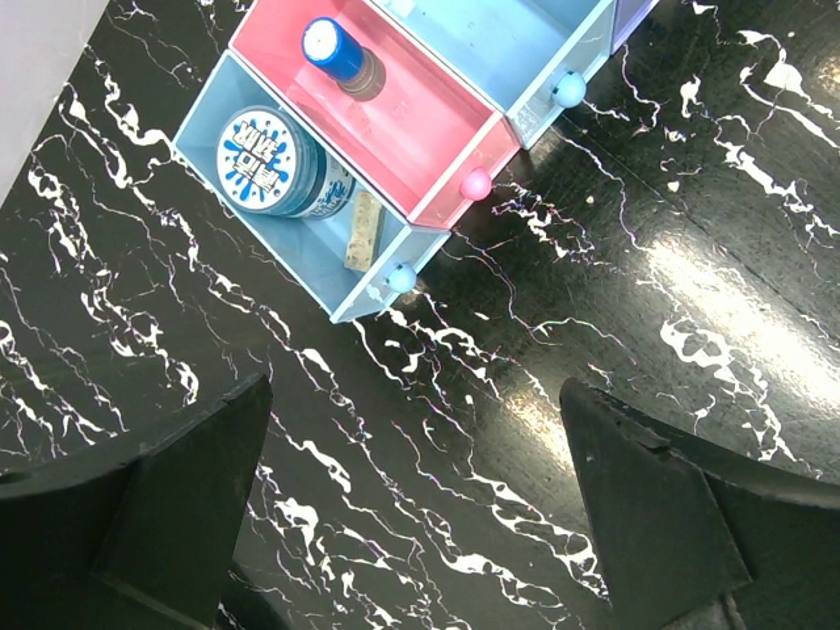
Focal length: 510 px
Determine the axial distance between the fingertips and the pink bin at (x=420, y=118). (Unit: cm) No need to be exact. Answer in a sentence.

The pink bin at (x=420, y=118) lies ahead of the gripper tips, along the gripper axis, by 25 cm.

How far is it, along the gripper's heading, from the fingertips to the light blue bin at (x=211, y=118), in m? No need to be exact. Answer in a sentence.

For the fingertips to be even with the light blue bin at (x=211, y=118), the arm must advance 0.24 m.

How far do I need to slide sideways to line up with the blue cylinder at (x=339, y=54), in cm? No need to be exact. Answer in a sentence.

The lateral shift required before the jaws line up with the blue cylinder at (x=339, y=54) is 5 cm left.

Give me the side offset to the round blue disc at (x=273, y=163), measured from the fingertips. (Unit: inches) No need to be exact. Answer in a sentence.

To be in line with the round blue disc at (x=273, y=163), the fingertips should slide 3 in left.

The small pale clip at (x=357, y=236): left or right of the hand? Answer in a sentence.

The lateral correction needed for the small pale clip at (x=357, y=236) is to the left.

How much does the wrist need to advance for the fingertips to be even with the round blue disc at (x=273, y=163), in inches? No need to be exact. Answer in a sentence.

Projected onto the approach axis, the distance from the fingertips to the round blue disc at (x=273, y=163) comes to 7 in.

